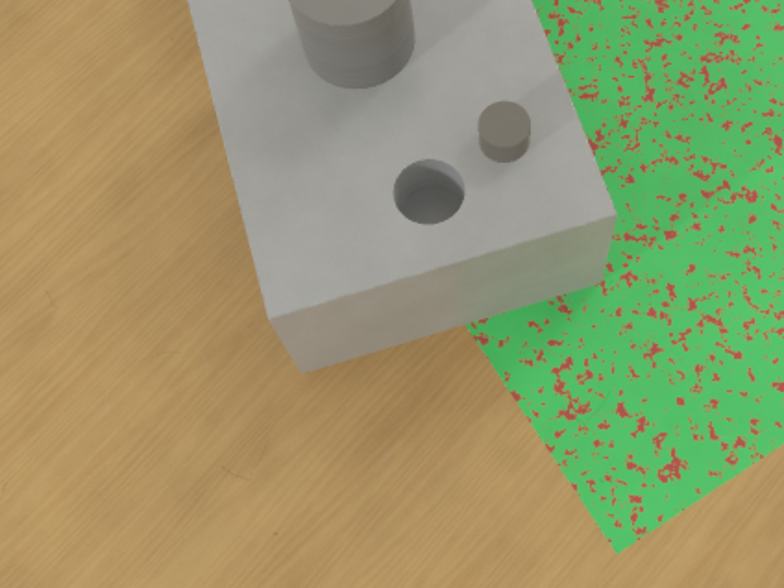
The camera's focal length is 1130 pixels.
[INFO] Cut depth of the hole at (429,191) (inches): 1.1 inches
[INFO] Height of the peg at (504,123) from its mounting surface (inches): 0.5 inches
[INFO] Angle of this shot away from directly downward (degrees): 20 deg
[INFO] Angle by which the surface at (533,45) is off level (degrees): 0 deg
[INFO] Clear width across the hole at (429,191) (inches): 1.1 inches
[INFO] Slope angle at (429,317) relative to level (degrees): 90 deg
